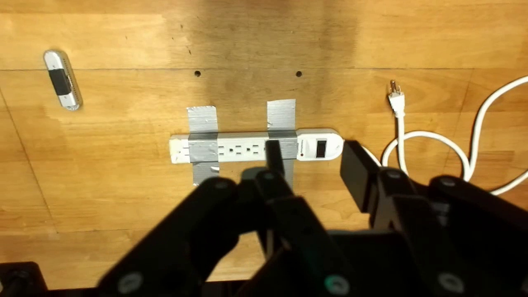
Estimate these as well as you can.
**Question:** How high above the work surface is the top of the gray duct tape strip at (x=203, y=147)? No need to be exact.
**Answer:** Its top is 31 mm up.

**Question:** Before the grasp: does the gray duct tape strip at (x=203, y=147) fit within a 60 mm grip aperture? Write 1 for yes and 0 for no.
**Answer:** 1

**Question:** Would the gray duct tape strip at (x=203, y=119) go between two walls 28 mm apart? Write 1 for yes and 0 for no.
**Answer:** 0

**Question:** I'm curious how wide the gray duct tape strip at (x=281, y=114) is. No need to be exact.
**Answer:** About 48 mm across.

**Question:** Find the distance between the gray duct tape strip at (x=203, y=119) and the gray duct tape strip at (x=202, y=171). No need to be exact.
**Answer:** Somewhere around 97 mm.

